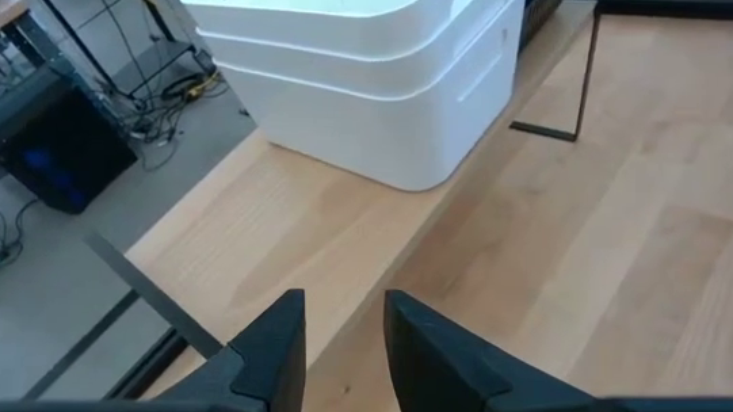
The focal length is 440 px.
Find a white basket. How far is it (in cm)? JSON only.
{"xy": [401, 140], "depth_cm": 25.5}
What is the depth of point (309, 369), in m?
0.241
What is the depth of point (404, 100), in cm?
23.1
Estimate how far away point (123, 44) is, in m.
3.255
